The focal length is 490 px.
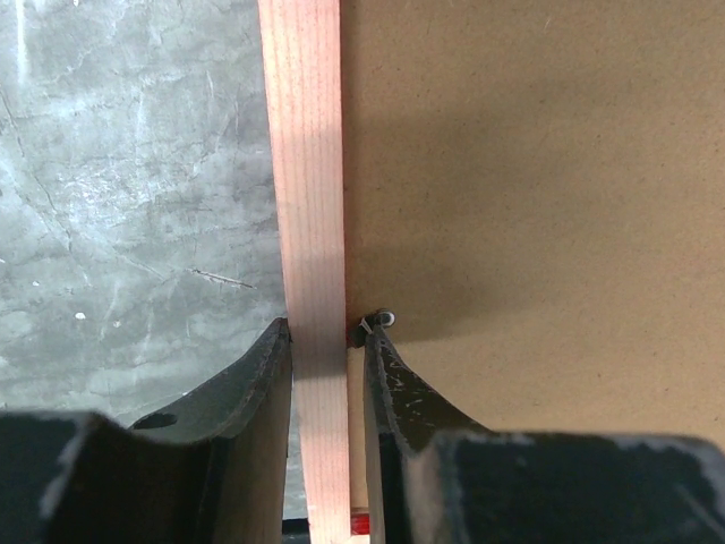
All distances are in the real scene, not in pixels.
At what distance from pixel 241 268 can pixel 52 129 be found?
6.0 cm

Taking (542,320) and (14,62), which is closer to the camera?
(14,62)

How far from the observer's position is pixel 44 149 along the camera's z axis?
122 mm

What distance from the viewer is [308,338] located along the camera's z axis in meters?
0.145

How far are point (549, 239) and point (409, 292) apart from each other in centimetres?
4.4

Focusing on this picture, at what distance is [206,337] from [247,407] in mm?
82

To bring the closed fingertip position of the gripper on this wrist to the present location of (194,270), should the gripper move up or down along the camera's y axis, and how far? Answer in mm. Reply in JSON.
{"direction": "up", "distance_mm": 19}

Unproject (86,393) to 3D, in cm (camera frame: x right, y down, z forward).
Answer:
(-9.5, 4.2, 16.6)

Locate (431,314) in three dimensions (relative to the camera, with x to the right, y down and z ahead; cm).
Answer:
(2.2, 1.4, 15.6)

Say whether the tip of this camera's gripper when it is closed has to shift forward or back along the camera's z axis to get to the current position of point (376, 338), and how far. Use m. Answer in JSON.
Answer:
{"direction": "back", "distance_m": 0.021}

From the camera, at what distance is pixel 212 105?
121 millimetres

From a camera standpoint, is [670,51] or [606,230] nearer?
[670,51]

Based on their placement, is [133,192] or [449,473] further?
[133,192]

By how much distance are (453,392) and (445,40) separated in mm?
115

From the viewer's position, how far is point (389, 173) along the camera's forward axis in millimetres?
130

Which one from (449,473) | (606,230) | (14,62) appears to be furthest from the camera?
(606,230)

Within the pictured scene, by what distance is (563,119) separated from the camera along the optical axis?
0.416 ft

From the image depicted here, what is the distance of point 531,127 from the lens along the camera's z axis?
0.127m

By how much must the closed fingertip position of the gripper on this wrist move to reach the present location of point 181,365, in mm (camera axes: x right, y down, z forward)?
(-52, 13, 14)

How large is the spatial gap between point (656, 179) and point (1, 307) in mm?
196

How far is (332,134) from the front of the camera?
115 millimetres

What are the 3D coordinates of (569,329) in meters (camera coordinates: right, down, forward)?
(0.069, 0.019, 0.164)

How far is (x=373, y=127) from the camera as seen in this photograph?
0.404 ft

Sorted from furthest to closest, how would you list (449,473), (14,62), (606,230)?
(606,230), (14,62), (449,473)

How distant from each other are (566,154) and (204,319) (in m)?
0.117

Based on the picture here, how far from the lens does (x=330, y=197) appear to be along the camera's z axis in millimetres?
122

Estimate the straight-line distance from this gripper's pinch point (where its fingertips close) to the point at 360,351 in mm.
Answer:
17
